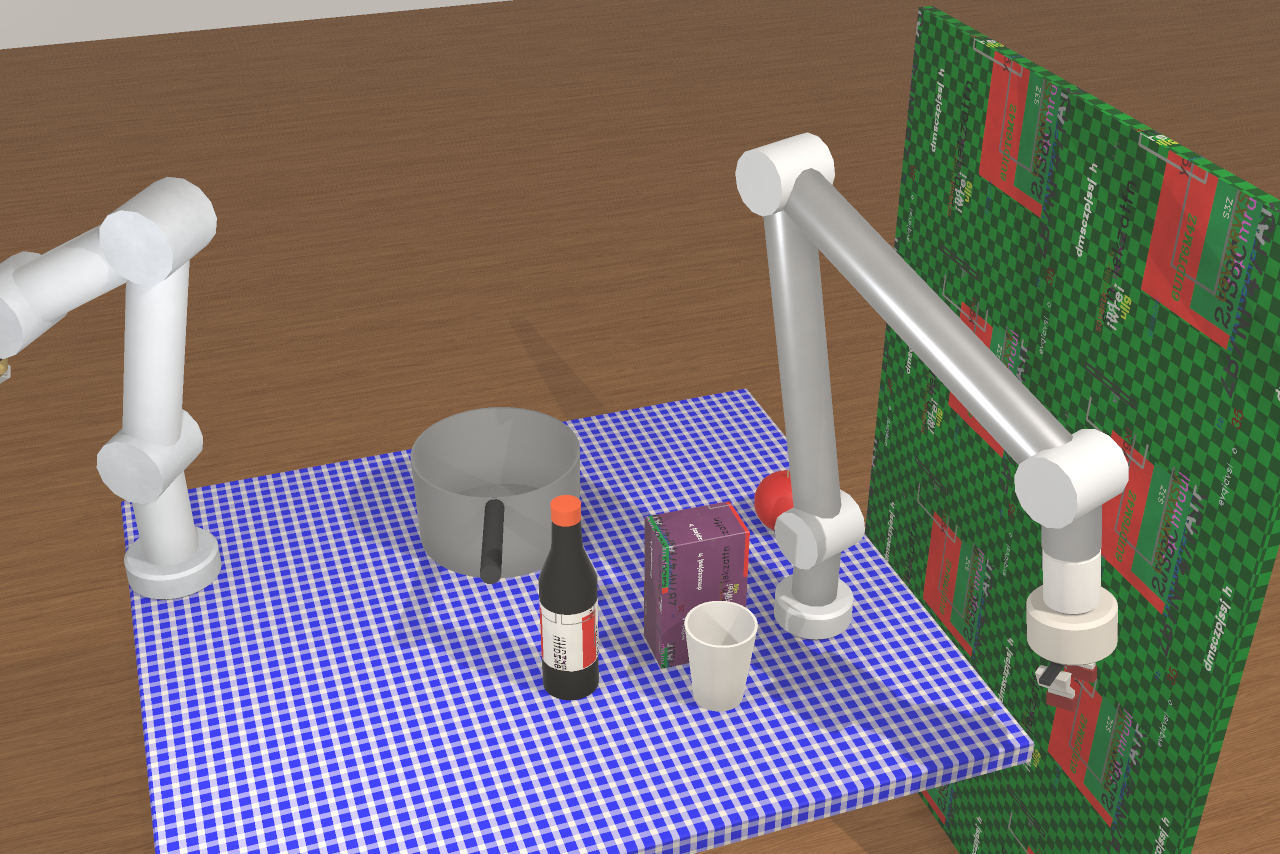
The pot at column 492, row 469 is at a depth of 6.2 ft.
Going straight from the cup at column 716, row 663 to the pot at column 492, row 469 covers 1.6 ft.
Looking through the camera, point column 382, row 328 is about 11.9 ft away.
The camera sees the box at column 690, row 571 at a depth of 5.1 ft.
The camera sees the bottle at column 568, row 608 at a depth of 4.9 ft.
A straight line from the bottle at column 568, row 608 to the box at column 690, row 571 would be 0.5 ft long.
